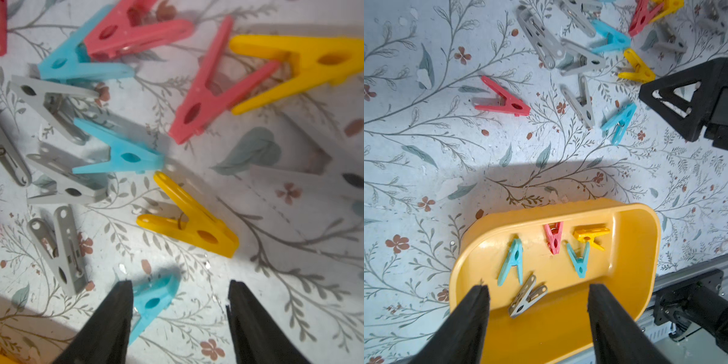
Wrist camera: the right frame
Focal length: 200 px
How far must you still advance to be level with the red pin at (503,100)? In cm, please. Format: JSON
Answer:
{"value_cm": 16.5}
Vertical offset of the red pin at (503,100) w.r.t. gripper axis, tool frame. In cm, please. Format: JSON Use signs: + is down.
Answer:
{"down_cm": -6.2}
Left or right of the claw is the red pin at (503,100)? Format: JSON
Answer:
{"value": "left"}
